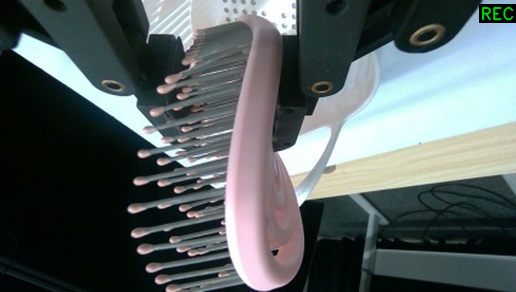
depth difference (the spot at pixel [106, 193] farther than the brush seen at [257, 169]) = 39 in.
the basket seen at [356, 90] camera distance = 5 in.
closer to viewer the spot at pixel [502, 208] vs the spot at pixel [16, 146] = The spot at pixel [16, 146].
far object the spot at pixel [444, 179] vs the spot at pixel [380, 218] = The spot at pixel [380, 218].
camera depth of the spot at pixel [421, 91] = 9 in.
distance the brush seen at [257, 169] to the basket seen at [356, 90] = 4 in.
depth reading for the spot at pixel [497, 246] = 58 in.
